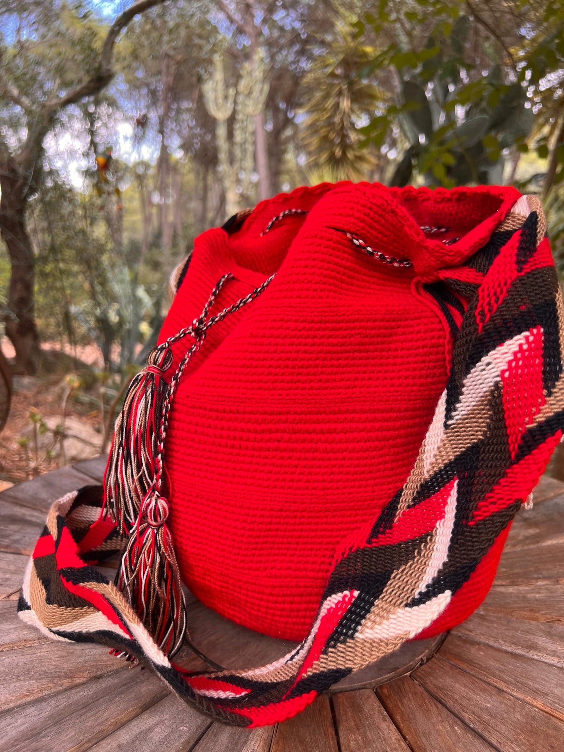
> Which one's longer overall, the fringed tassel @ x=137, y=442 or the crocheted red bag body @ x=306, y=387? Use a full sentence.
Going by longest dimension, the larger of the fringed tassel @ x=137, y=442 and the crocheted red bag body @ x=306, y=387 is the crocheted red bag body.
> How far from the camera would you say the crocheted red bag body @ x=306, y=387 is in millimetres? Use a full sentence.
From the lens, the crocheted red bag body @ x=306, y=387 is about 339 mm away.
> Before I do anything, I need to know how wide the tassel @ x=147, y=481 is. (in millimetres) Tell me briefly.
Width-wise, the tassel @ x=147, y=481 comes in at 35 mm.
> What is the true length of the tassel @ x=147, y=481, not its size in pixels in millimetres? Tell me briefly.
Tip to tip, the tassel @ x=147, y=481 measures about 226 mm.
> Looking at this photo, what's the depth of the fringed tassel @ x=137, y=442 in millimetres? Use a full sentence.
The z-distance from the camera to the fringed tassel @ x=137, y=442 is 354 mm.
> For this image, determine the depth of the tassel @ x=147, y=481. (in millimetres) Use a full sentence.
In camera coordinates, the tassel @ x=147, y=481 has a depth of 354 mm.
